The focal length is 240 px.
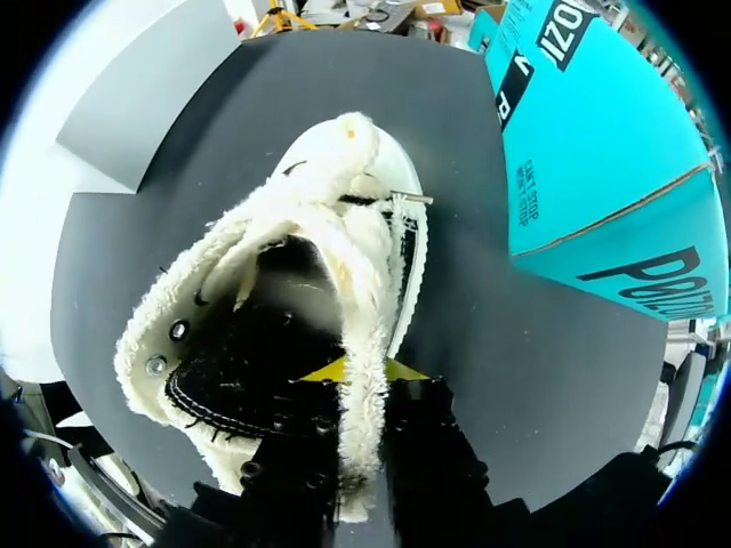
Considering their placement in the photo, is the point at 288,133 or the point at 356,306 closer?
the point at 356,306

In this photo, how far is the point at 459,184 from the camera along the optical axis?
6.35 inches

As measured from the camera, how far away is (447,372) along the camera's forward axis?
0.140 metres

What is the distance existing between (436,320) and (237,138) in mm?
225

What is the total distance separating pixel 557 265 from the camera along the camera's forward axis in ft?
0.391

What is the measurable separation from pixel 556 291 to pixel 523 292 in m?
0.037

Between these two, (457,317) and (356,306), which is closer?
(356,306)

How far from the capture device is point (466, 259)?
0.499 ft

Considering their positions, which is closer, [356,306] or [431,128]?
[356,306]

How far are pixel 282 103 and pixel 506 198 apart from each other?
0.712 feet

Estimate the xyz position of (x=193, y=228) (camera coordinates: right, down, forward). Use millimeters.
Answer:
(-142, -34, 160)

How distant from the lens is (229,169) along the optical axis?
0.168 metres

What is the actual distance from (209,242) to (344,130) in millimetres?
65

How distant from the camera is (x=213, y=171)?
0.169 meters

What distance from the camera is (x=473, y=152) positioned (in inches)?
6.56

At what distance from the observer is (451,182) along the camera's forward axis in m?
0.162

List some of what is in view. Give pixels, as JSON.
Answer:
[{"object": "teal shoebox", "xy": [594, 172]}]

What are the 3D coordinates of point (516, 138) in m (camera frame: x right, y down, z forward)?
(0.119, -0.104, 0.142)
